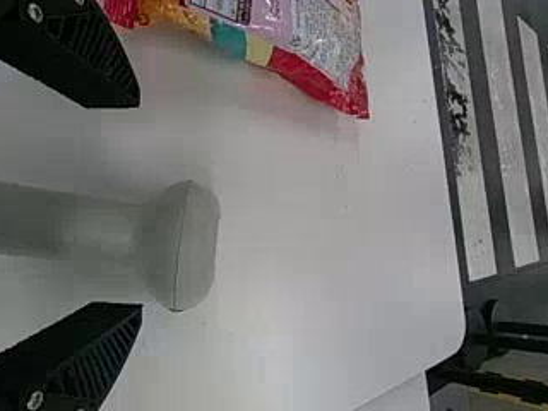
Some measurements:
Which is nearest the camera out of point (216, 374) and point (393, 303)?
point (216, 374)
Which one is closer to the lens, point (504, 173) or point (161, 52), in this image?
point (161, 52)
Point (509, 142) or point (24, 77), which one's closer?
point (24, 77)
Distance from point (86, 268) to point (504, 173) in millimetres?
3054 millimeters
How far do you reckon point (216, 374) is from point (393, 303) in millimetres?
211 millimeters
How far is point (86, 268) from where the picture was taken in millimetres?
204 millimeters
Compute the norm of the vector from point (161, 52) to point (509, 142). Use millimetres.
3212 millimeters
